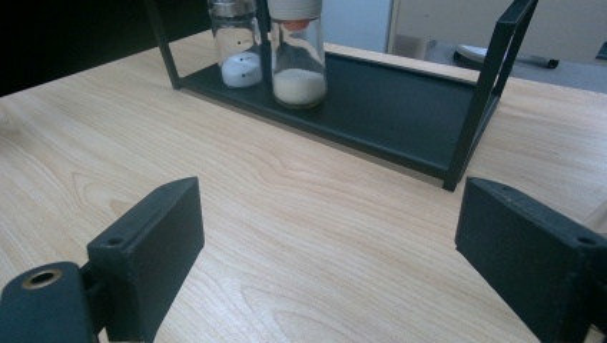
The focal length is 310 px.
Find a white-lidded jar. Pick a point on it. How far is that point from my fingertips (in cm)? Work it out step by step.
Where the fingertips would meet: at (327, 189), depth ~ 11.2 cm
White-lidded jar: at (298, 52), depth ~ 34.6 cm
Ahead = object depth - fingertip depth = 34.6 - 11.2 = 23.4 cm
Right of the fingertips ~ -1.4 cm
Down from the fingertips ~ -14.0 cm
Straight-line distance = sqrt(ahead**2 + right**2 + down**2) = sqrt(23.4**2 + (-1.4)**2 + (-14.0)**2) = 27.3 cm
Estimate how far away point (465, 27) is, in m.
1.36
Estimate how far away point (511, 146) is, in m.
0.34
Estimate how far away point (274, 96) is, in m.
0.40
